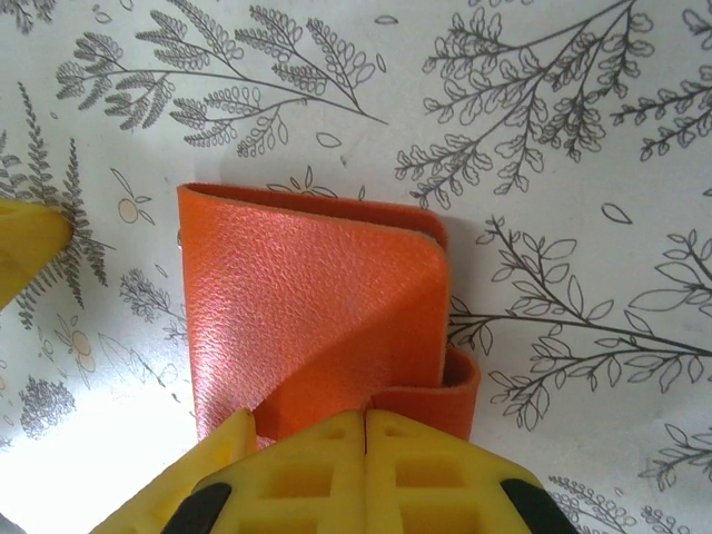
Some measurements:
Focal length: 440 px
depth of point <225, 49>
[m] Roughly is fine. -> 0.11 m
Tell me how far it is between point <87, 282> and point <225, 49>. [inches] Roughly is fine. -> 4 in
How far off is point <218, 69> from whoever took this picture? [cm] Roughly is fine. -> 11 cm
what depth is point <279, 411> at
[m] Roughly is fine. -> 0.11 m
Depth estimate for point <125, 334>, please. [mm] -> 153 mm
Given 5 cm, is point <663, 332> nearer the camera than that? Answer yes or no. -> no
